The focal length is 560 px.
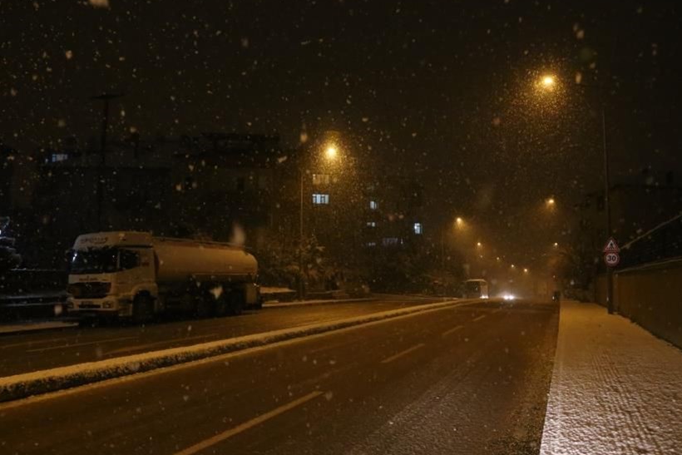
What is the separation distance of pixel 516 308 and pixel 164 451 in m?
33.7

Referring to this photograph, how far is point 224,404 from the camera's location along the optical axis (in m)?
7.54

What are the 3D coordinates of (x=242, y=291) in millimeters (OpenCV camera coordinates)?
(-5173, 3356, 29035)

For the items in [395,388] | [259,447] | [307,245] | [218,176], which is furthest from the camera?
[218,176]

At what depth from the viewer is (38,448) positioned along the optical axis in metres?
5.56

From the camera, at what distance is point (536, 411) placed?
745 cm

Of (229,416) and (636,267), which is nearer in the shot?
(229,416)

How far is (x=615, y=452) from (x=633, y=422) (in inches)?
47.7

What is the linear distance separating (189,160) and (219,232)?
9.71 meters

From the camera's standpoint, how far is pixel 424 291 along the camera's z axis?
7056cm

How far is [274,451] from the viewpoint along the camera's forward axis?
18.0ft

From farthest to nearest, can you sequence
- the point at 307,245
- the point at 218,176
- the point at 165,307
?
1. the point at 218,176
2. the point at 307,245
3. the point at 165,307

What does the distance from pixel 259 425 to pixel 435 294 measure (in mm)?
65282

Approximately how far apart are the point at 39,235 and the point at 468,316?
121 ft

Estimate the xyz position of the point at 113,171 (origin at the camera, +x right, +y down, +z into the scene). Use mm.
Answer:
(-24487, -5987, 59458)

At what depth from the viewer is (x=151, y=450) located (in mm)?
5471

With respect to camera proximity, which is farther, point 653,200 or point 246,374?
point 653,200

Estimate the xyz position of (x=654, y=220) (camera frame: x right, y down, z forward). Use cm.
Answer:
(3805, -78, 6946)

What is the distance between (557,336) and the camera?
664 inches

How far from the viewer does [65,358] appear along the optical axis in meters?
12.1

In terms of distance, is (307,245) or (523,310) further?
(307,245)

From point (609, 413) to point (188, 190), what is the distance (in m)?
53.7

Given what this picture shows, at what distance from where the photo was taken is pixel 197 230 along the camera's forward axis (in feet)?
145
